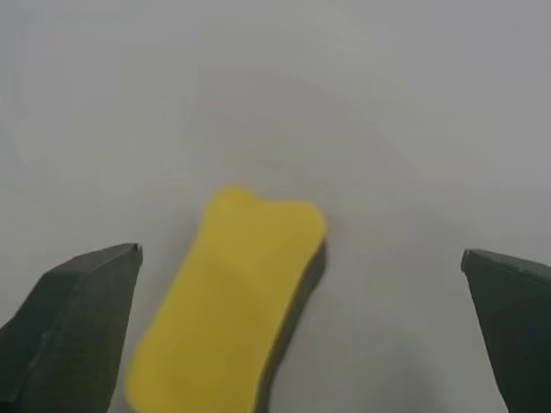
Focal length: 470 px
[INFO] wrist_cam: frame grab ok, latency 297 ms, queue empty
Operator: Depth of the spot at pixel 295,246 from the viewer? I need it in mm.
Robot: Roughly 121mm
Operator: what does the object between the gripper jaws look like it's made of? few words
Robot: foam or sponge
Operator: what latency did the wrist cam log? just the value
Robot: 297 ms
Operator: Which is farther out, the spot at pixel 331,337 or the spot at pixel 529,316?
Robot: The spot at pixel 331,337
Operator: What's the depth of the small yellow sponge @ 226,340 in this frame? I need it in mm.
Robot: Roughly 113mm
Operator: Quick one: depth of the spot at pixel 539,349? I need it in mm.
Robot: Roughly 72mm
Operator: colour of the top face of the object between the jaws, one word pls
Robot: yellow
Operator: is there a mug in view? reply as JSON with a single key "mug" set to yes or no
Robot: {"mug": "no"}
